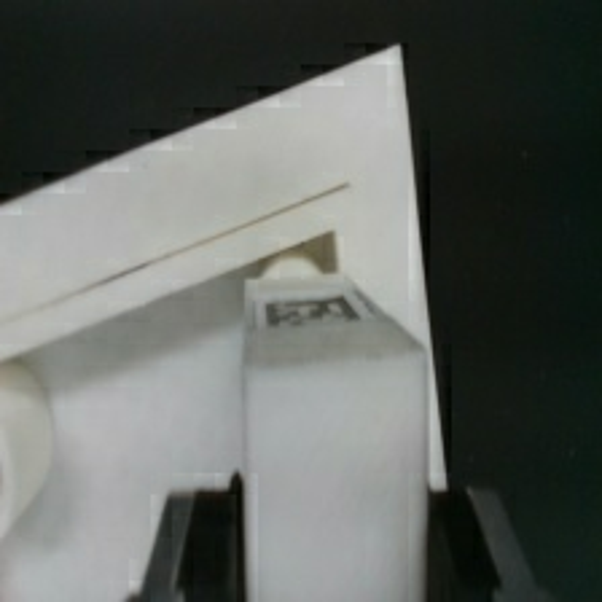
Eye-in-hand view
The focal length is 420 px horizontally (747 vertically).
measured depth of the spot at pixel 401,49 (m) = 0.17
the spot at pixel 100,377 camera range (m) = 0.17
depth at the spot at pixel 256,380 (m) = 0.07
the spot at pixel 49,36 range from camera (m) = 0.16
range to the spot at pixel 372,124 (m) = 0.14
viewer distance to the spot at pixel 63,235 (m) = 0.14
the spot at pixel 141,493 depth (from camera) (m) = 0.18
